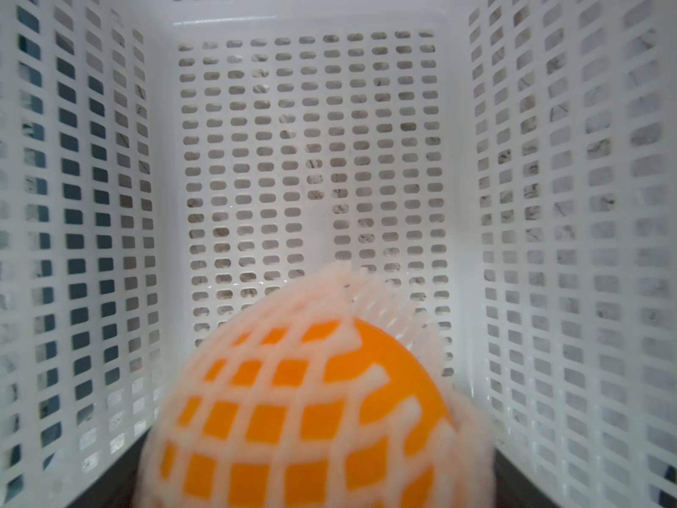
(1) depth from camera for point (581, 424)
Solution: ~0.141 metres
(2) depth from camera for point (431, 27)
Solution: ~0.193 metres
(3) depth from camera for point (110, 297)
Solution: ~0.132 metres
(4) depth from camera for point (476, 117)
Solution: ~0.182 metres
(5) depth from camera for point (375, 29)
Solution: ~0.189 metres
